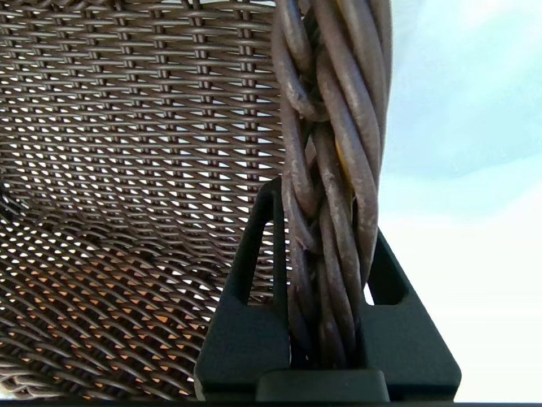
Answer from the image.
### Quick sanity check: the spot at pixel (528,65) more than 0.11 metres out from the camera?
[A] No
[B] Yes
[B]

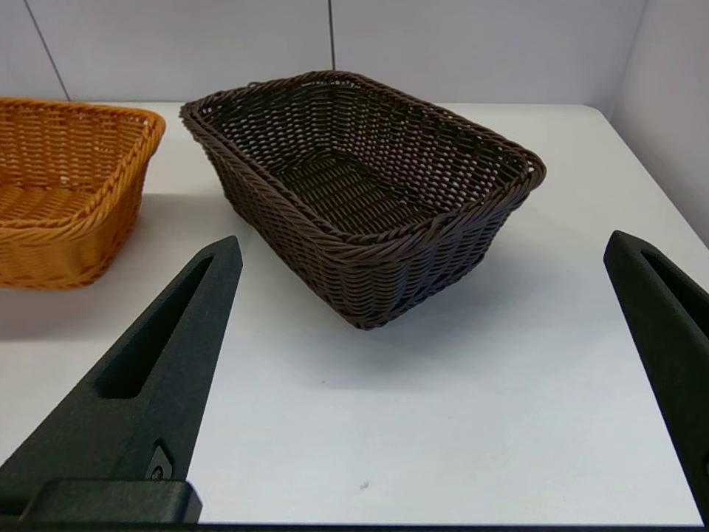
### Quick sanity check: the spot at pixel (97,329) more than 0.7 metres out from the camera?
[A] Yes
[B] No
[B]

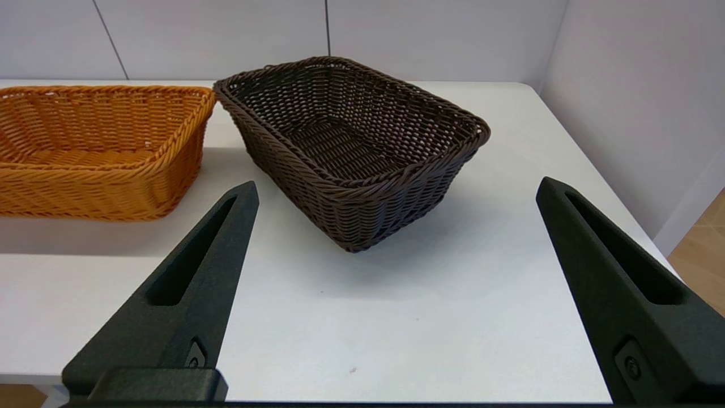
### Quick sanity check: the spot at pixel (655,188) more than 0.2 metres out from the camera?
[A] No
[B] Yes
[B]

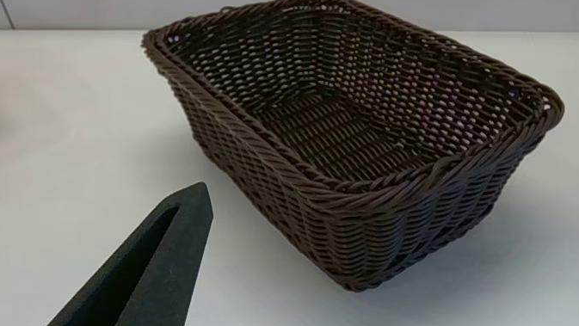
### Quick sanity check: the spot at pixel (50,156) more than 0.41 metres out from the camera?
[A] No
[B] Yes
[B]

